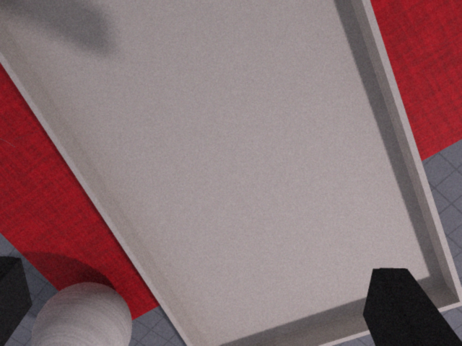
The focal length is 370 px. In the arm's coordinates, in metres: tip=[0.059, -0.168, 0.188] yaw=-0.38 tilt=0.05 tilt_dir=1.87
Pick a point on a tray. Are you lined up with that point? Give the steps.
Tray: pixel (237, 156)
Going straight down, the gripper lands at: (225, 149)
Offset right in the image ~ 0.008 m
Offset up in the image ~ -0.004 m
Image right, in the arm's axes = (cos(yaw), sin(yaw)) = (cos(-0.38), sin(-0.38)) = (0.929, -0.371)
Image up, in the arm's axes = (-sin(yaw), cos(yaw)) = (0.371, 0.929)
Move = offset right * image right + offset up * image up = 0.008 * (0.929, -0.371) + (-0.004) * (0.371, 0.929) = (0.006, -0.007) m
New position = tip + move = (0.059, -0.168) + (0.006, -0.007) = (0.065, -0.175) m
Length of the move = sqrt(0.006**2 + (-0.007)**2) = 0.009 m
Lined up (within 0.02 m)? 0.009 < 0.02, so yes
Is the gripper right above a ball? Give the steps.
Ball: pixel (84, 318)
Going straight down, the gripper lands at: (225, 149)
Offset right in the image ~ -0.087 m
Offset up in the image ~ -0.104 m
Image right, in the arm's axes = (cos(yaw), sin(yaw)) = (cos(-0.38), sin(-0.38)) = (0.929, -0.371)
Image up, in the arm's axes = (-sin(yaw), cos(yaw)) = (0.371, 0.929)
Move = offset right * image right + offset up * image up = -0.087 * (0.929, -0.371) + (-0.104) * (0.371, 0.929) = (-0.119, -0.064) m
New position = tip + move = (0.059, -0.168) + (-0.119, -0.064) = (-0.060, -0.232) m
Length of the move = sqrt((-0.119)**2 + (-0.064)**2) = 0.135 m
Lined up (within 0.02 m)? 0.135 >= 0.02, so no
